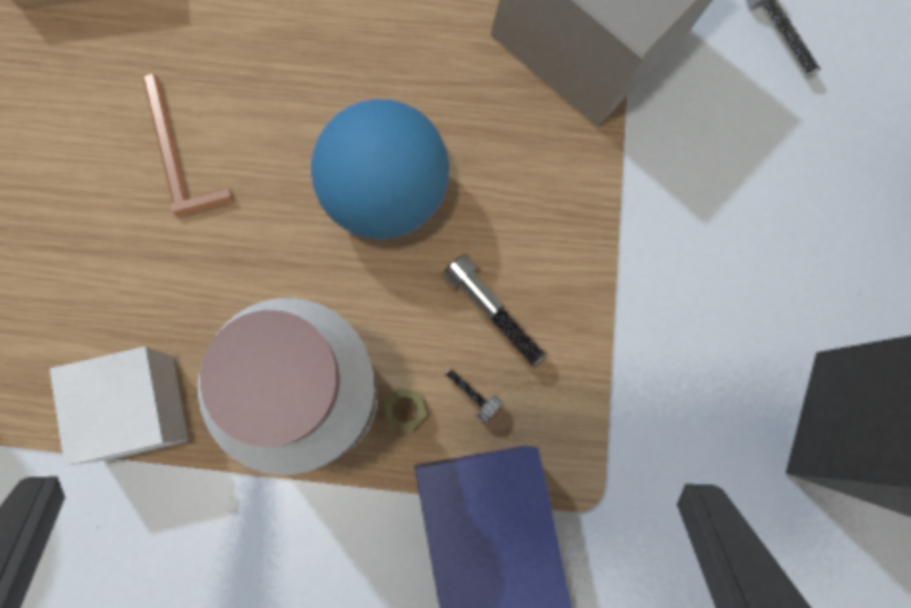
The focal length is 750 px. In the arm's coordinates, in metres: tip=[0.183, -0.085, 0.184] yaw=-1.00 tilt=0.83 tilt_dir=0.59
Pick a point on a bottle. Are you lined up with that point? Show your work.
Bottle: pixel (286, 387)
Where the gripper would land, going straight down: (381, 459)
Offset right in the image ≈ -0.020 m
Offset up in the image ≈ 0.019 m
Image right, in the arm's axes = (cos(yaw), sin(yaw)) = (cos(-1.00), sin(-1.00)) = (0.540, -0.841)
Image up, in the arm's axes = (-sin(yaw), cos(yaw)) = (0.841, 0.540)
Move = offset right × image right + offset up × image up = -0.020 × (0.540, -0.841) + 0.019 × (0.841, 0.540) = (0.005, 0.027) m
Target = tip + move = (0.183, -0.085) + (0.005, 0.027) = (0.188, -0.058) m
Length of the move = √(0.005² + 0.027²) = 0.027 m
Lined up (within 0.02 m)? 0.027 ≥ 0.02, so no
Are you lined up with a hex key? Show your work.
Hex key: pixel (172, 161)
Where the gripper would land, going straight down: (381, 459)
Offset right in the image ≈ -0.075 m
Offset up in the image ≈ 0.103 m
Image right, in the arm's axes = (cos(yaw), sin(yaw)) = (cos(-1.00), sin(-1.00)) = (0.540, -0.841)
Image up, in the arm's axes = (-sin(yaw), cos(yaw)) = (0.841, 0.540)
Move = offset right × image right + offset up × image up = -0.075 × (0.540, -0.841) + 0.103 × (0.841, 0.540) = (0.046, 0.119) m
Target = tip + move = (0.183, -0.085) + (0.046, 0.119) = (0.229, 0.034) m
Length of the move = √(0.046² + 0.119²) = 0.128 m
Lined up (within 0.02 m)? 0.128 ≥ 0.02, so no
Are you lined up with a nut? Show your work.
Nut: pixel (404, 395)
Where the gripper would land, going straight down: (381, 459)
Offset right in the image ≈ 0.008 m
Offset up in the image ≈ 0.021 m
Image right, in the arm's axes = (cos(yaw), sin(yaw)) = (cos(-1.00), sin(-1.00)) = (0.540, -0.841)
Image up, in the arm's axes = (-sin(yaw), cos(yaw)) = (0.841, 0.540)
Move = offset right × image right + offset up × image up = 0.008 × (0.540, -0.841) + 0.021 × (0.841, 0.540) = (0.022, 0.005) m
Target = tip + move = (0.183, -0.085) + (0.022, 0.005) = (0.205, -0.080) m
Length of the move = √(0.022² + 0.005²) = 0.023 m
Lined up (within 0.02 m)? 0.023 ≥ 0.02, so no
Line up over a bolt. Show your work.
Bolt: pixel (477, 399)
Where the gripper would land, going straight down: (381, 459)
Offset right in the image ≈ 0.032 m
Offset up in the image ≈ 0.020 m
Image right, in the arm's axes = (cos(yaw), sin(yaw)) = (cos(-1.00), sin(-1.00)) = (0.540, -0.841)
Image up, in the arm's axes = (-sin(yaw), cos(yaw)) = (0.841, 0.540)
Move = offset right × image right + offset up × image up = 0.032 × (0.540, -0.841) + 0.020 × (0.841, 0.540) = (0.034, -0.016) m
Target = tip + move = (0.183, -0.085) + (0.034, -0.016) = (0.217, -0.101) m
Length of the move = √(0.034² + (-0.016)²) = 0.038 m
Already lined up (within 0.02 m)? 0.038 ≥ 0.02, so no
